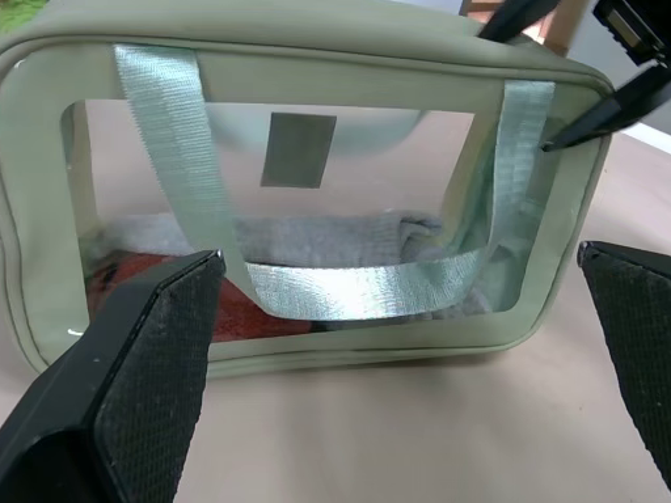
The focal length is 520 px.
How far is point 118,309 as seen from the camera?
0.075 m

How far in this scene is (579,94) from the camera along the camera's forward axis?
200mm

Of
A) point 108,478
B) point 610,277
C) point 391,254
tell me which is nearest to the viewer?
point 108,478

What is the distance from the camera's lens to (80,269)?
0.197 metres

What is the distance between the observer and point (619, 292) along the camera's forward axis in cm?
8.7

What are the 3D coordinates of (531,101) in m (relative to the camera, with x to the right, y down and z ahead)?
(0.076, -0.058, 0.194)

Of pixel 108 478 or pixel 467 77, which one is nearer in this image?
pixel 108 478

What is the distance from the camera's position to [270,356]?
24.4 centimetres

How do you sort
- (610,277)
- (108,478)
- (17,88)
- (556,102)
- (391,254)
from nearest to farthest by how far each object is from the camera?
(108,478)
(610,277)
(17,88)
(556,102)
(391,254)

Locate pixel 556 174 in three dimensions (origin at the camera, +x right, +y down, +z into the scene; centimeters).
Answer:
(10.0, -3.5, 22.6)

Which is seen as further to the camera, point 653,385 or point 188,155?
point 188,155

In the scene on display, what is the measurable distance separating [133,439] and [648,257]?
0.271 feet

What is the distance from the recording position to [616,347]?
87mm

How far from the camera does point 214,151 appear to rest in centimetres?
17.1

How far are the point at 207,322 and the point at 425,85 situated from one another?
0.416 ft

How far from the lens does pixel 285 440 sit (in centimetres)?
21.8

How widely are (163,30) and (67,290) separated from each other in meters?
0.105

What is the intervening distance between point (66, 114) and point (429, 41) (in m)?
0.122

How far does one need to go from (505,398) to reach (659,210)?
1.136ft

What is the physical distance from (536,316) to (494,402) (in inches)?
2.13

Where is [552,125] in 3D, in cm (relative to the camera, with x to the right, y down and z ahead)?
(9.0, -5.3, 20.7)

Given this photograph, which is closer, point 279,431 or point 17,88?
point 17,88

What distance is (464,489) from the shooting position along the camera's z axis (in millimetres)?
213
